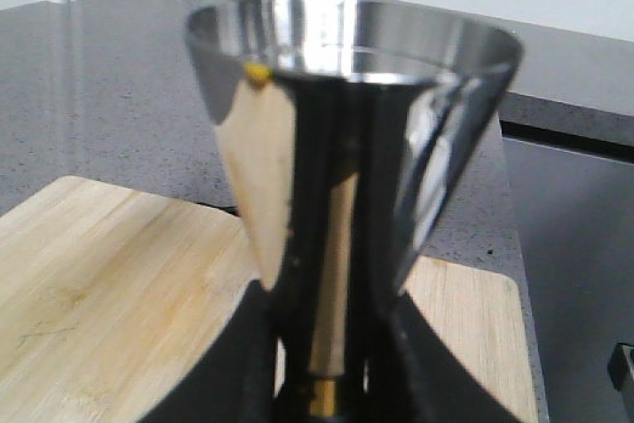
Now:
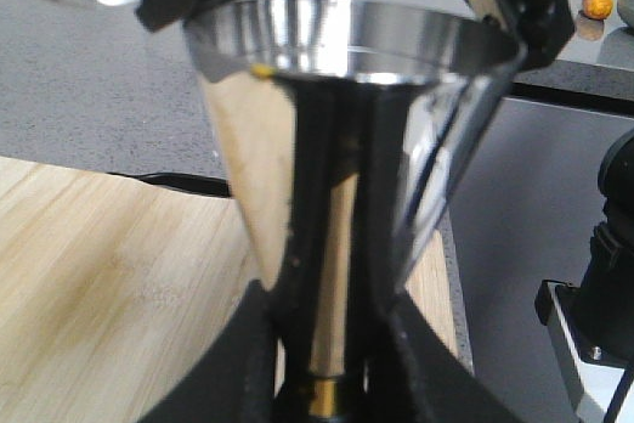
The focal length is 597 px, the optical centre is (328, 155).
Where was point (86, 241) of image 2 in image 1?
[177, 264]
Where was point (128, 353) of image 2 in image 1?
hidden
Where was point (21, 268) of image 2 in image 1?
[119, 285]
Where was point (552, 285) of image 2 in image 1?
[627, 348]
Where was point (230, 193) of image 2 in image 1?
hidden
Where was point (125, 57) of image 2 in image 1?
hidden
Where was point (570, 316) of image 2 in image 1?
out of view
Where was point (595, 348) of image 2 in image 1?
out of view
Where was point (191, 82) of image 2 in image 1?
hidden
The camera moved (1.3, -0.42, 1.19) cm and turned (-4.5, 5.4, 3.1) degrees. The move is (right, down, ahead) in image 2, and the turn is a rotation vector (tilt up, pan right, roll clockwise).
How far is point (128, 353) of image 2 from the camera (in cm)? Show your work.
Same point in image 1: hidden, so can't triangulate
Depth by eye ≈ 23.2 cm
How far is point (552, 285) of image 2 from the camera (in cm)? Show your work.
Same point in image 1: (627, 348)
Lens distortion: small
With the camera's turn undone = (627, 348) rotated by (4.5, -5.4, -3.1) degrees = (562, 277)
Parallax in x = 562 - 552 = 10 px
Pixels from centre = 562 - 328 = 234 px
Depth = (focal length × move right - pixels from centre × move ahead) / parallax = (597 × 1.3 - 234 × 1.19) / 10 = (776.1 - 278.46) / 10 = 497.64 / 10 = 49.8 cm
